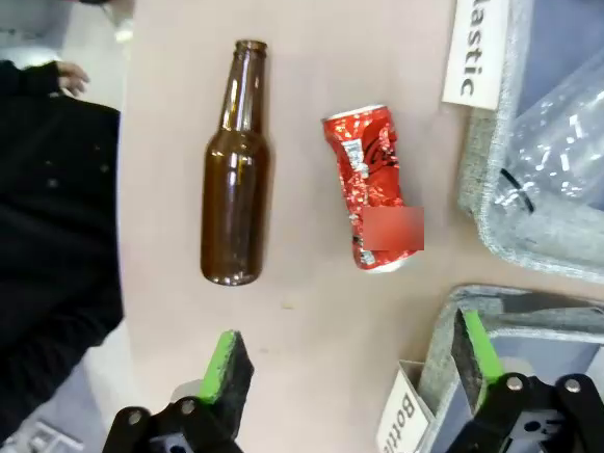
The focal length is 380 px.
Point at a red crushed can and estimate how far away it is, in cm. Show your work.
Position in the image: (373, 200)
Endpoints: (358, 109), (396, 267)
Size in pixels = √((396 − 358)² + (267 − 109)²) = 163 px
Real size ≈ 11.7 cm
Distance = focal length × real size / size in pixels = 380 × 11.7 / 163 = 27.3 cm
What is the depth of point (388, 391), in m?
0.367
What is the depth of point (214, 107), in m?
0.305
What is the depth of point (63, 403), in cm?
163.2
